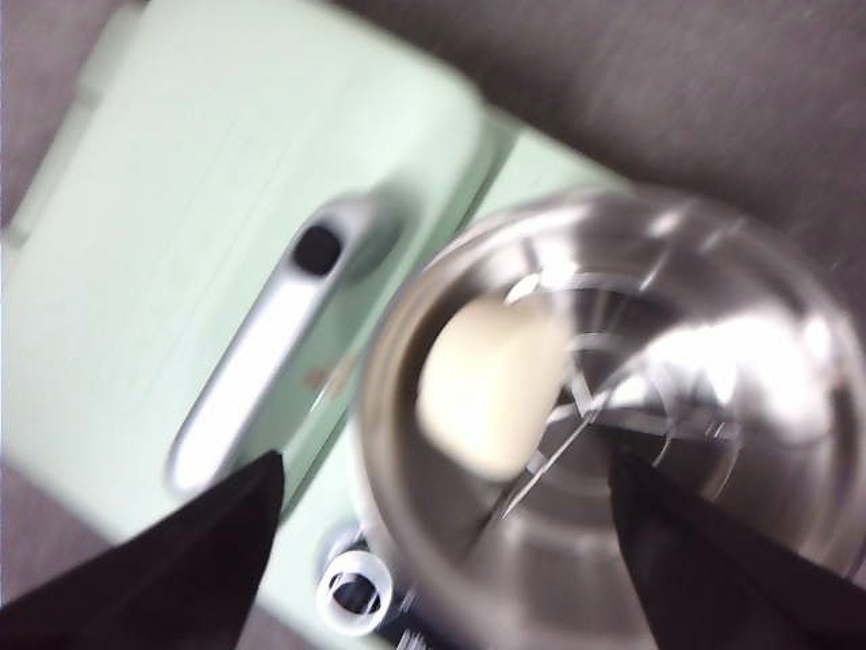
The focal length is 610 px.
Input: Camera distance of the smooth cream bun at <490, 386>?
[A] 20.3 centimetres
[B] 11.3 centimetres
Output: A
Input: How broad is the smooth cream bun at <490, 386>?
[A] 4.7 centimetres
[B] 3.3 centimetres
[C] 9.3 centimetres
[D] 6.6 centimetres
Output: A
